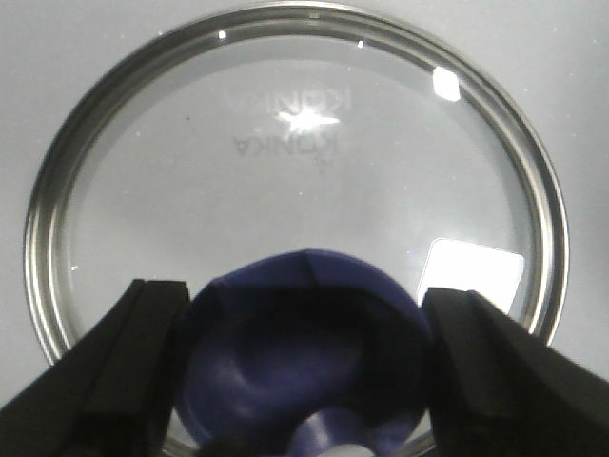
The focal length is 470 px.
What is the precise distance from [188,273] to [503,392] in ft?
0.372

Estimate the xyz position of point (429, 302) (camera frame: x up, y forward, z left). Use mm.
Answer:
(-21, 105, -28)

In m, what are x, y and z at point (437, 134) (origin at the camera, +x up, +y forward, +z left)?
(0.024, 0.155, -0.044)

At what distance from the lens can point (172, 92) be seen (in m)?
0.151

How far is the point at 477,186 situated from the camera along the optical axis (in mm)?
159

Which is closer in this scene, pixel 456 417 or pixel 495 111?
pixel 456 417

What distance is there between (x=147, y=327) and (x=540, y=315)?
0.136 m

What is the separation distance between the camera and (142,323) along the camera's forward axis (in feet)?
0.298

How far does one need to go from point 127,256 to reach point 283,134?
2.73 inches

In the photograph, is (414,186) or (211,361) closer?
(211,361)

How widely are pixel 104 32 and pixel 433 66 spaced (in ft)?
0.341

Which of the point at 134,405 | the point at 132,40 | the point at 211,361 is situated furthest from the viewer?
the point at 132,40

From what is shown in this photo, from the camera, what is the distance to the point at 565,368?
0.257 feet

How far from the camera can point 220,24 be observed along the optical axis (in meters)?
0.145

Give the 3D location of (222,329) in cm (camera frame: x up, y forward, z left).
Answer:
(-2.5, 9.7, 1.7)

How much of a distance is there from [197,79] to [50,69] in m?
0.046

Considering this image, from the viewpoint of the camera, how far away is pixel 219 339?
97 mm

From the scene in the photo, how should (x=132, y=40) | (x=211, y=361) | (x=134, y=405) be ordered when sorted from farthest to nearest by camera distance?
(x=132, y=40)
(x=211, y=361)
(x=134, y=405)

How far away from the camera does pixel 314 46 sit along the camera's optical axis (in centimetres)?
14.8

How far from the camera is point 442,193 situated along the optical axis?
0.160m

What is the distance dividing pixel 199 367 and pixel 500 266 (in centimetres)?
11.5

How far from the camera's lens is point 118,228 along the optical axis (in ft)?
0.531

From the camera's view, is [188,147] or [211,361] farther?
[188,147]
